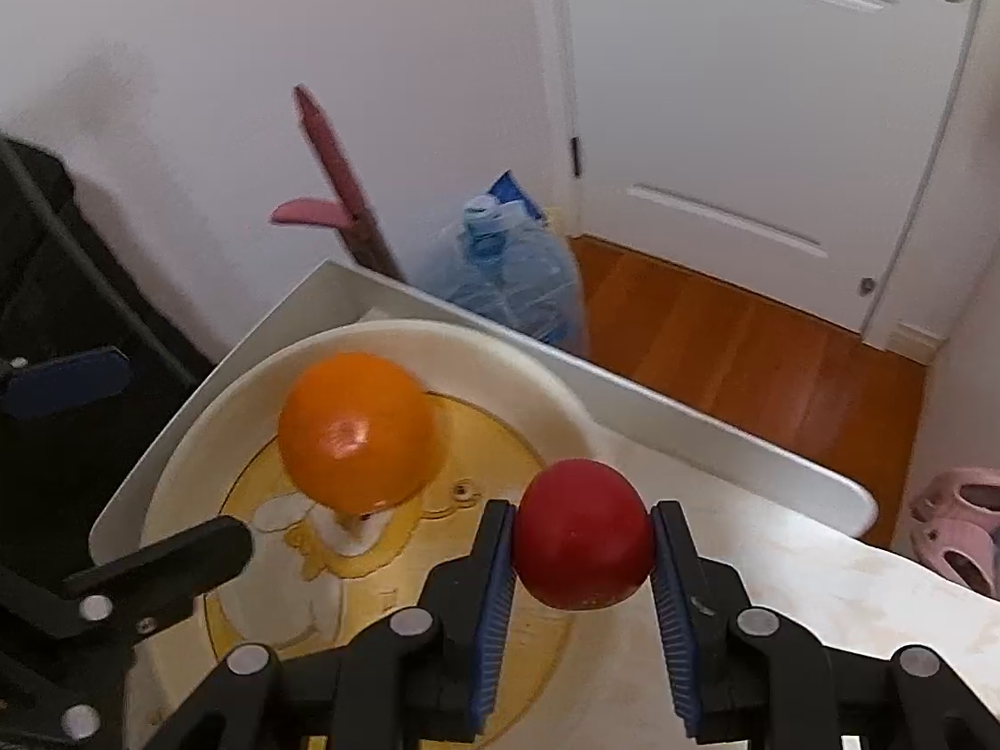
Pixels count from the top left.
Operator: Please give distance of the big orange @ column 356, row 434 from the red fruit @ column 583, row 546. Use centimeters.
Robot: 10.4 cm
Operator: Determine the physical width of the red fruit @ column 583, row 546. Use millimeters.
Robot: 29 mm
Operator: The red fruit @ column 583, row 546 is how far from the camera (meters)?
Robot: 0.106 m
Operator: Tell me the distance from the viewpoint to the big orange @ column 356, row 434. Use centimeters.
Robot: 17.5 cm
